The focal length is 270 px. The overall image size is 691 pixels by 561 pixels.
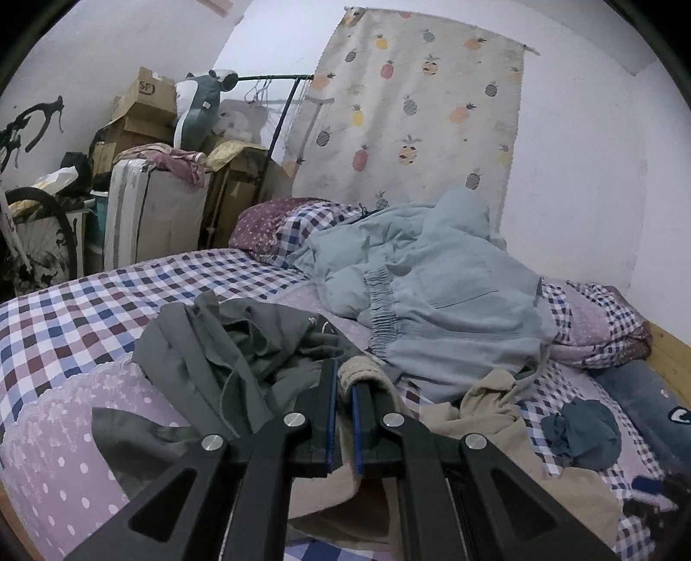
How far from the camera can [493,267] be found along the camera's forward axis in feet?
1.721

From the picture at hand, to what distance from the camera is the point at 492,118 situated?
0.984 meters

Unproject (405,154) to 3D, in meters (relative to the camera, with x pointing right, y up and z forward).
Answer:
(0.334, 0.738, 1.184)

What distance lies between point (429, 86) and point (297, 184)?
3.076 ft

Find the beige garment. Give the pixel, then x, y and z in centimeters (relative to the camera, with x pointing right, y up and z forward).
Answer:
[488, 401], at (21.7, -15.0, 32.5)

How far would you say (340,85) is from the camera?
116.0cm

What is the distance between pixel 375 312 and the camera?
51.4 centimetres

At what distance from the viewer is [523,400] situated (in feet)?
1.410

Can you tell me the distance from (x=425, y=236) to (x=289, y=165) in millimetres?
1053

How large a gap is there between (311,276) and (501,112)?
1336mm

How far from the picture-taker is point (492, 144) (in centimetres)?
103.1

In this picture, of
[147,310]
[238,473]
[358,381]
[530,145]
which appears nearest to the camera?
[238,473]

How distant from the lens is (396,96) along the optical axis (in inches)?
43.31

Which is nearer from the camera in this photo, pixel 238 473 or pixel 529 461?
pixel 238 473

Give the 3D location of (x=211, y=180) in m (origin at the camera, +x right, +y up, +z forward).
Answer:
(-0.611, 0.567, 1.072)

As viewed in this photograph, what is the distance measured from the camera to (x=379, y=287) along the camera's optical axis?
0.580 m

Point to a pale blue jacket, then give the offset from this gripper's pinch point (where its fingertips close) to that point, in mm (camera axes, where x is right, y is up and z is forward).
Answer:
(432, 276), offset (199, 84, 419)

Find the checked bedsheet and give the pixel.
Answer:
(65,311)

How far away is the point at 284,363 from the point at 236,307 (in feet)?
0.360

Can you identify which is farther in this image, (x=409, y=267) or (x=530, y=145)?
(x=530, y=145)

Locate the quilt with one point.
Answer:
(605, 319)

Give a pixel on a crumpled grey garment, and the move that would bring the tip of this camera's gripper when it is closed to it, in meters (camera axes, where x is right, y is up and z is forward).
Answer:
(225,341), offset (-0.118, -0.009, 0.125)
